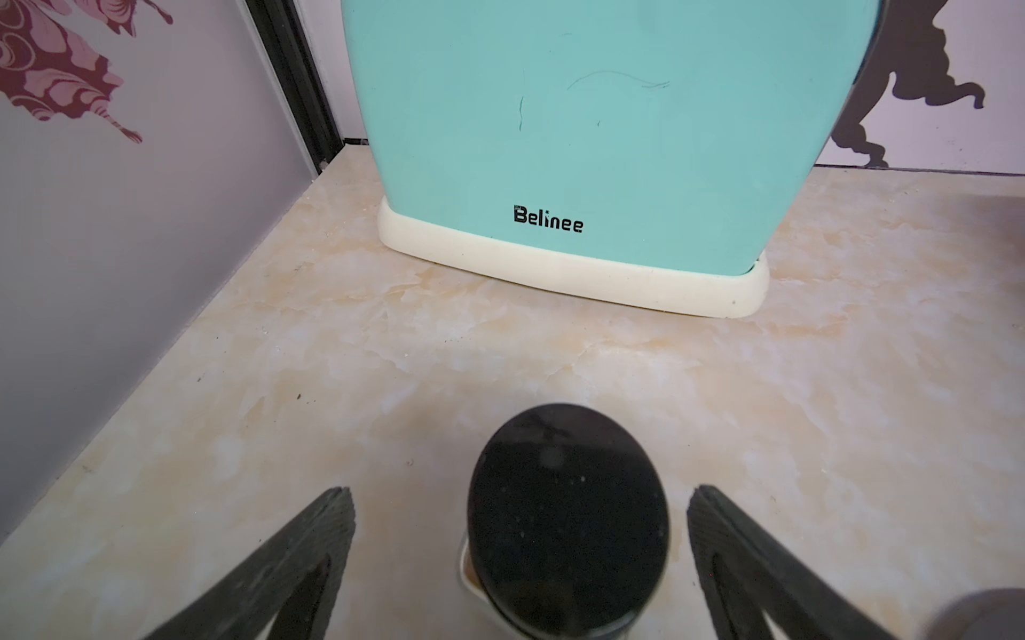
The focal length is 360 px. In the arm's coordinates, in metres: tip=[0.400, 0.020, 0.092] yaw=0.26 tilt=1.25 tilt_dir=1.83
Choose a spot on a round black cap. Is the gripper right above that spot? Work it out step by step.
Round black cap: at (566, 515)
Spot straight below the gripper: (517, 508)
Gap right in the image ≈ 0.009 m
Gap up in the image ≈ -0.008 m
Image right, in the arm's axes = (cos(yaw), sin(yaw)) = (cos(0.26), sin(0.26)) = (0.966, 0.257)
Image up, in the arm's axes = (-sin(yaw), cos(yaw)) = (-0.257, 0.966)
Move = gap right * image right + gap up * image up = 0.009 * (0.966, 0.257) + (-0.008) * (-0.257, 0.966) = (0.011, -0.005) m
Goal = tip + move = (0.400, 0.020) + (0.011, -0.005) = (0.411, 0.015) m
Distance to move = sqrt(0.011^2 + (-0.005)^2) = 0.012 m
Lined up (within 0.02 m)? 0.012 < 0.02, so yes
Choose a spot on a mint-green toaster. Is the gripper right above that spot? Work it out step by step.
Mint-green toaster: at (582, 138)
Spot straight below the gripper: (517, 508)
Gap right in the image ≈ 0.033 m
Gap up in the image ≈ 0.146 m
Image right, in the arm's axes = (cos(yaw), sin(yaw)) = (cos(0.26), sin(0.26)) = (0.966, 0.257)
Image up, in the arm's axes = (-sin(yaw), cos(yaw)) = (-0.257, 0.966)
Move = gap right * image right + gap up * image up = 0.033 * (0.966, 0.257) + 0.146 * (-0.257, 0.966) = (-0.006, 0.150) m
Goal = tip + move = (0.400, 0.020) + (-0.006, 0.150) = (0.394, 0.170) m
Distance to move = sqrt((-0.006)^2 + 0.150^2) = 0.150 m
Lined up (within 0.02 m)? 0.150 >= 0.02, so no
